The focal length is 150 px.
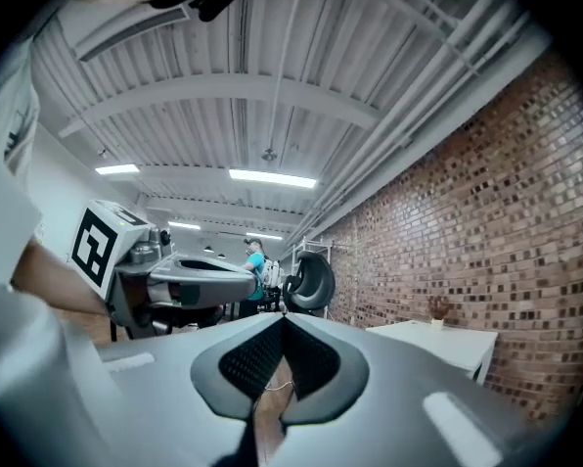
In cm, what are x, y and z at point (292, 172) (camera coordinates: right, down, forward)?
(3.0, -112.8, 264.3)

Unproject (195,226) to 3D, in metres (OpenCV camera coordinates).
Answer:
(-3.099, -0.241, 4.253)

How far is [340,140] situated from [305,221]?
2.218 metres

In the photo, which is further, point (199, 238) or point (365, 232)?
point (199, 238)

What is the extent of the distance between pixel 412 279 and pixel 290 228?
4.100m

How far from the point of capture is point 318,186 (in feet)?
9.499

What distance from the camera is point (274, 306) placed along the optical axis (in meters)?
4.474

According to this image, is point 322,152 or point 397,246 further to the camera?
point 322,152

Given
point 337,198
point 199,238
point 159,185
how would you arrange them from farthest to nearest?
1. point 199,238
2. point 159,185
3. point 337,198

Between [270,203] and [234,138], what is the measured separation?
2085mm

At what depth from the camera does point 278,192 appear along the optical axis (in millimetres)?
3357

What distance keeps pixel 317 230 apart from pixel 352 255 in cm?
188.6

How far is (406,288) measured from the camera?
1.239 metres

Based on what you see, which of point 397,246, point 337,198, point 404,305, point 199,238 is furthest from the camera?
point 199,238

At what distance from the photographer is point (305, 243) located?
3060 mm

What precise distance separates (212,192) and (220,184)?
0.633 meters

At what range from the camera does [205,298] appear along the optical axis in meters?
0.113

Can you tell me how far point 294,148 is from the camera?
2090 millimetres

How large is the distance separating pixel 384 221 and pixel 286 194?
2263mm

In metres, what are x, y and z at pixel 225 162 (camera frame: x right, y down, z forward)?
(-1.186, -1.303, 2.405)

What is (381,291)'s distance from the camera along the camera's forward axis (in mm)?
1562

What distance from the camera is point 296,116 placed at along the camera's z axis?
1572 mm

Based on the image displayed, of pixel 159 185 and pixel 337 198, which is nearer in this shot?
pixel 337 198
